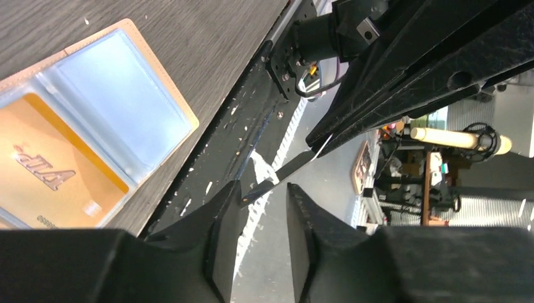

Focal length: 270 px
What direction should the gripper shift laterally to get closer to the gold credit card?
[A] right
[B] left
[B]
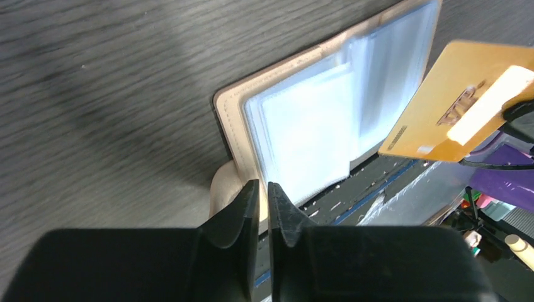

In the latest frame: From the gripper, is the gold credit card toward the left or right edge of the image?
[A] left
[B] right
[B]
